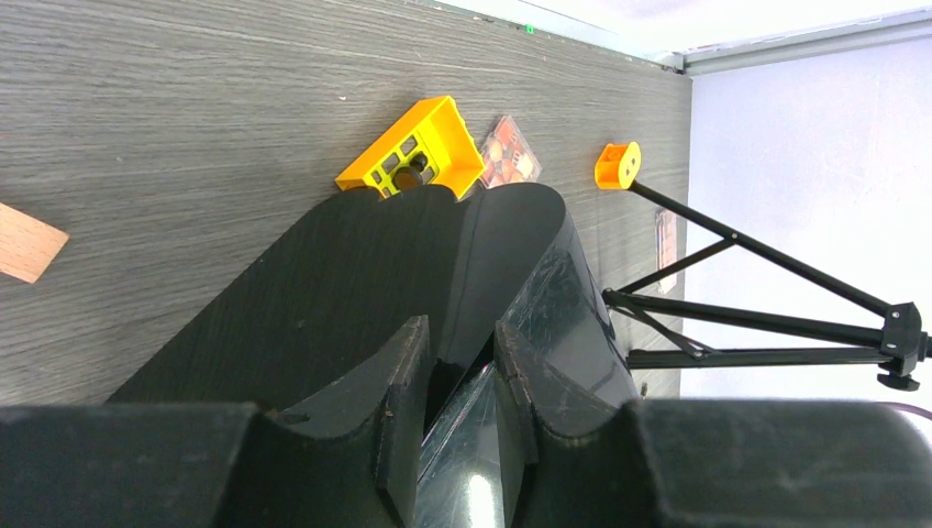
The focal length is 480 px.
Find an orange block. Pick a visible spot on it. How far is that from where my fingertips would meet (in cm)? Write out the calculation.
Where the fingertips would meet: at (458, 323), depth ≈ 14.9 cm
Orange block: at (33, 241), depth ≈ 19.4 cm
Forward = object depth − fingertip depth = 19.4 − 14.9 = 4.5 cm
Right of the fingertips ≈ -17.6 cm
Down from the fingertips ≈ -2.8 cm
Distance = √(forward² + right² + down²) = √(4.5² + (-17.6)² + (-2.8)²) = 18.4 cm
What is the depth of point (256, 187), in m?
0.274
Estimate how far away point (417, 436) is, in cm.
10.8
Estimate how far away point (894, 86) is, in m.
0.637
